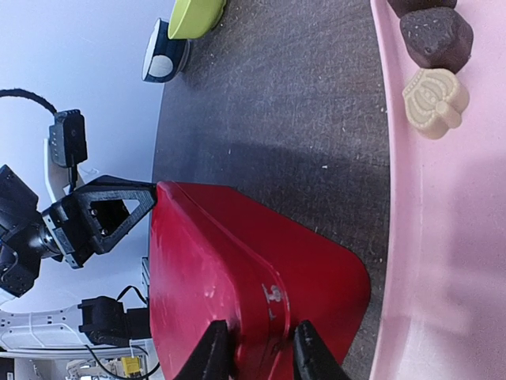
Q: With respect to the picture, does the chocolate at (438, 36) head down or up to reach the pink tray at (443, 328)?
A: down
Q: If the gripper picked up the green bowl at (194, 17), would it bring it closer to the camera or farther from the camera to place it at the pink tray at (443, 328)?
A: closer
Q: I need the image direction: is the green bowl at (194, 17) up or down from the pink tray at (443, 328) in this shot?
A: up
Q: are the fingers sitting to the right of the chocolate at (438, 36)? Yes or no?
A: no
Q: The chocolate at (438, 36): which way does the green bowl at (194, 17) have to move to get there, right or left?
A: right
